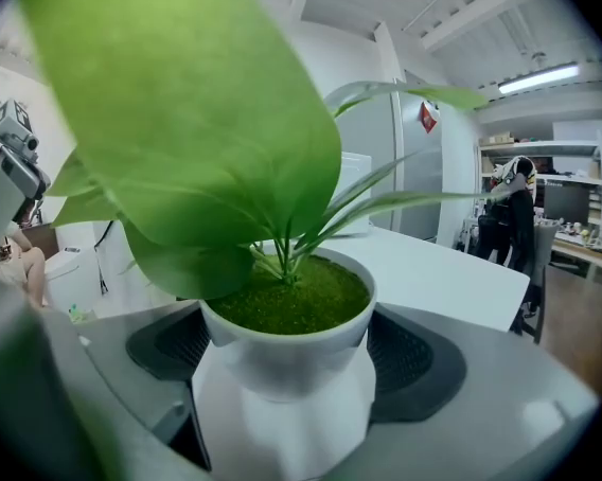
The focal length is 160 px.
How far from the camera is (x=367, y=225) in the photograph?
49.6cm

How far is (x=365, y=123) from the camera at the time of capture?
2.522 ft

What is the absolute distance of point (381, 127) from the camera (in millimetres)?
680

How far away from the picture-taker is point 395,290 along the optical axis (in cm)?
21.1

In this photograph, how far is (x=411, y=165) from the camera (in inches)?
25.81

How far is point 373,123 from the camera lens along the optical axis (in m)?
0.714

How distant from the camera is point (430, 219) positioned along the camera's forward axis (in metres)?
0.833

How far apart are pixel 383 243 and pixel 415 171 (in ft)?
1.787

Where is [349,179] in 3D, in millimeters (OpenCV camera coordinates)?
(140, -172, 433)

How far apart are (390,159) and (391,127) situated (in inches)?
6.40

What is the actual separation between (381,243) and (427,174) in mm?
663

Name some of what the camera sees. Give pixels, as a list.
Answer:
- pot (283, 324)

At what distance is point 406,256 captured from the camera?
335mm

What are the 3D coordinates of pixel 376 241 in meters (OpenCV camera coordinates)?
(0.224, 0.003, 0.457)

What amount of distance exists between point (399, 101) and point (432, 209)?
0.633 m

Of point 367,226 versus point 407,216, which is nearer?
point 367,226
